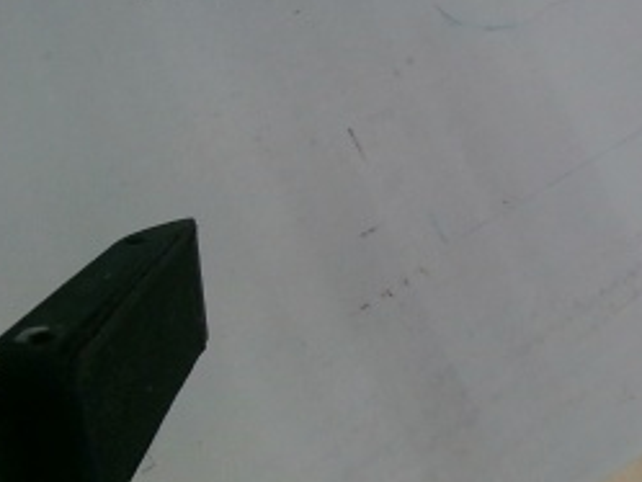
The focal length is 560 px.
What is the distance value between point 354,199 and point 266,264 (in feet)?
0.15

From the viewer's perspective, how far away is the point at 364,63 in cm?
24.8

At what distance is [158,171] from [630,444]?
0.24 meters

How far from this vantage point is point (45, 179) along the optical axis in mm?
248

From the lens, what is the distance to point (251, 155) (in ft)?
0.81

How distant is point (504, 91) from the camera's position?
246mm

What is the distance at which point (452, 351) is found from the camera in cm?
23.8

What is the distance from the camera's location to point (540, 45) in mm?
247

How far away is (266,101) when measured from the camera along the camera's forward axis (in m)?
0.25

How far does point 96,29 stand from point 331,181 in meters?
0.12

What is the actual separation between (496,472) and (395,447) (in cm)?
4.4

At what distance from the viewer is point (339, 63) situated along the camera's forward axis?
0.816 feet

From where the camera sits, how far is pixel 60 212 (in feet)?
0.81

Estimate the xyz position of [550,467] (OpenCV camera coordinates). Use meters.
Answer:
(0.098, 0.097, 0.234)

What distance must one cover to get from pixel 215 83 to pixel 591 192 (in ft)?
0.57

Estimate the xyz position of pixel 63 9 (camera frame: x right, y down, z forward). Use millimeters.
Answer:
(-111, -101, 253)

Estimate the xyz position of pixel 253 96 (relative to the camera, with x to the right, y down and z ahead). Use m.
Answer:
(-0.029, -0.064, 0.248)

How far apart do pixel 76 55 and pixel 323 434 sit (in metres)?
0.19
